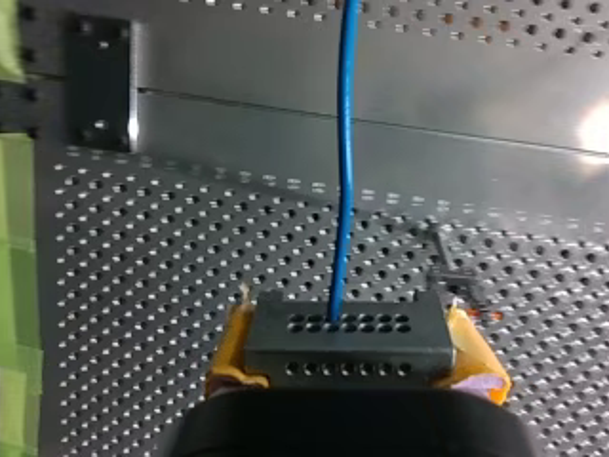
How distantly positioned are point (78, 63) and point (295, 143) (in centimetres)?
17.4

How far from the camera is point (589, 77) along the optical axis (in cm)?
40.7

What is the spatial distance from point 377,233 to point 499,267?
0.102 meters

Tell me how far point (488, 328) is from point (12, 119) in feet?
1.379

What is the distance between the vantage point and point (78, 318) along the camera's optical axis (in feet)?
1.694

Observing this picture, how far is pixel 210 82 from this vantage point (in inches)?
17.60

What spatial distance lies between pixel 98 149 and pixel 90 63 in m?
0.065

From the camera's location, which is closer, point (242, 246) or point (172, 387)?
point (242, 246)

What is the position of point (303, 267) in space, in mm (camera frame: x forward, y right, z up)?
(475, -1, -32)

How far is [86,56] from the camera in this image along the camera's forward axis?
0.451 m

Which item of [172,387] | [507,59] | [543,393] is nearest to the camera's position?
[507,59]

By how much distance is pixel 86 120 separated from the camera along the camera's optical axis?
0.463 meters

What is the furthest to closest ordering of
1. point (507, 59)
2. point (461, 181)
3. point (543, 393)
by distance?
point (543, 393), point (461, 181), point (507, 59)

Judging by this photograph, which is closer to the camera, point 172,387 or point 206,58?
point 206,58

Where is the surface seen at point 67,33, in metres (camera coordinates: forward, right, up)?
(0.450, -0.178, 0.147)

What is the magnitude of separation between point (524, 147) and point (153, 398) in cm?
38.8

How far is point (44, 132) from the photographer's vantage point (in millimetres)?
475

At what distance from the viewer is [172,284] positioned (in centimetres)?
49.5

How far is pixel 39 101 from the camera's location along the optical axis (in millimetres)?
469

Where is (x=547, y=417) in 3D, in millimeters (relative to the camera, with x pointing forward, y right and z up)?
(479, 209, -163)

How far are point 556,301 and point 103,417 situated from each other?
0.416 meters

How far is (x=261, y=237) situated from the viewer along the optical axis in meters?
0.475

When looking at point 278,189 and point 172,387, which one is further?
point 172,387
